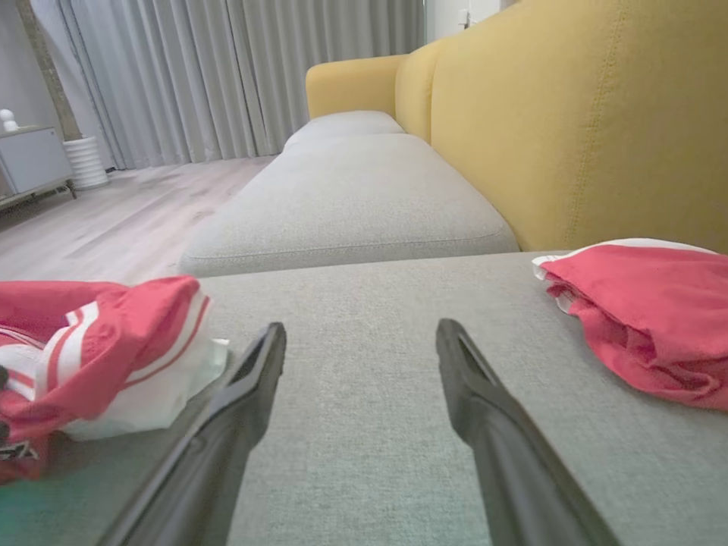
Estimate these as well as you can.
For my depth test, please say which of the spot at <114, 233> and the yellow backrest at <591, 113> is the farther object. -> The spot at <114, 233>
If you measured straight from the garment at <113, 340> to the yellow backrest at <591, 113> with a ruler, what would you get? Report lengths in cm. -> 53.9 cm
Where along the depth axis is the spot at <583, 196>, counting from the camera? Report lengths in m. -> 0.504 m
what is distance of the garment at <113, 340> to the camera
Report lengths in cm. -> 15.2 cm
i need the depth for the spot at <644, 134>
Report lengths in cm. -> 45.1 cm
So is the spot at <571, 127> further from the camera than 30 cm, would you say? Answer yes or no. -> Yes
